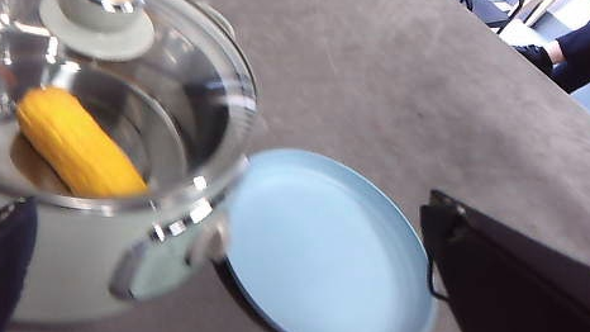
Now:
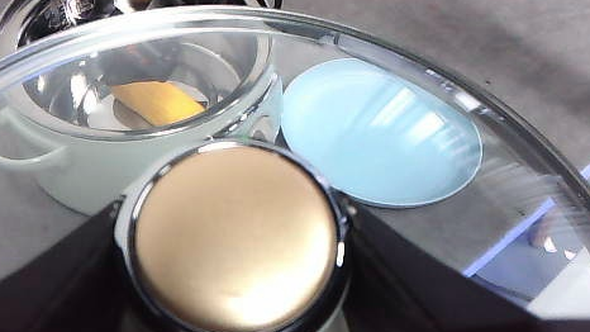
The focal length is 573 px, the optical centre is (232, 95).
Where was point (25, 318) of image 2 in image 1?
on the gripper
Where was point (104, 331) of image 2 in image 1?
on the gripper
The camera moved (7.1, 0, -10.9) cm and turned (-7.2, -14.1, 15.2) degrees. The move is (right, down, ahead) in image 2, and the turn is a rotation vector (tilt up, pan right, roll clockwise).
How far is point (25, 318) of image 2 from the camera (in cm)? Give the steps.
Same point in image 1: it moves with the camera, so can't triangulate
Depth ~ 8.0 cm
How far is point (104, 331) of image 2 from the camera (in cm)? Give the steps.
Same point in image 1: it moves with the camera, so can't triangulate
Depth ~ 10.6 cm
